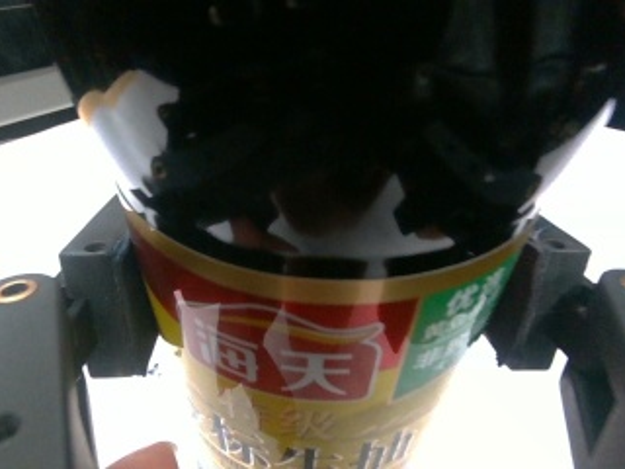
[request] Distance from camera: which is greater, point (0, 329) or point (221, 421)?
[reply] point (221, 421)
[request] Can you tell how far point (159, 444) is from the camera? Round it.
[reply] 8 in
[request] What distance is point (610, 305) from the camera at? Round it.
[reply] 3 in
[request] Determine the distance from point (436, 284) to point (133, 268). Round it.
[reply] 2 in
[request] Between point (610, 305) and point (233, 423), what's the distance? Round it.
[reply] 3 in
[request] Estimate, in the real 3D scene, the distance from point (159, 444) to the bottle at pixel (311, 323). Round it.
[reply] 7 in
